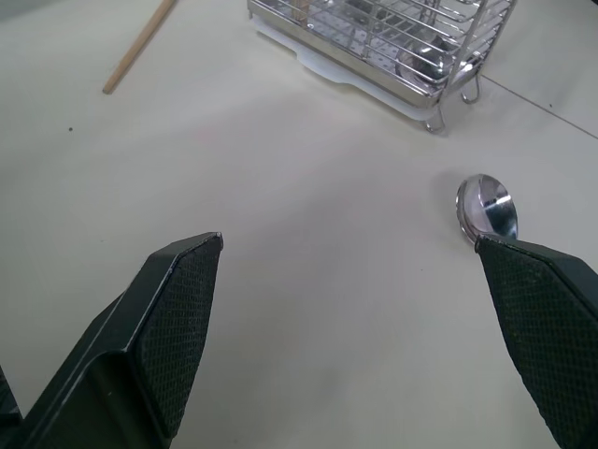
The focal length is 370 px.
I want to know how far the spot at pixel column 588, row 283 is from the camera. Round it. 7 cm
Camera-to-spot at pixel column 200, row 284 range? Round it. 8 cm
Can you tell me whether the spot at pixel column 521, row 219 or the spot at pixel column 149, row 386 is closer to the camera? the spot at pixel column 149, row 386
the spot at pixel column 140, row 283 further from lens than the spot at pixel column 391, row 66
Return a boolean. false
Range to the spot at pixel column 115, row 74? Round it. 30 cm
what is distance between the spot at pixel column 521, row 219 and the spot at pixel column 588, row 283
Round it. 19 cm
Compute the norm of the vector from the spot at pixel column 140, row 283 to the spot at pixel column 391, row 66. Round it. 26 cm
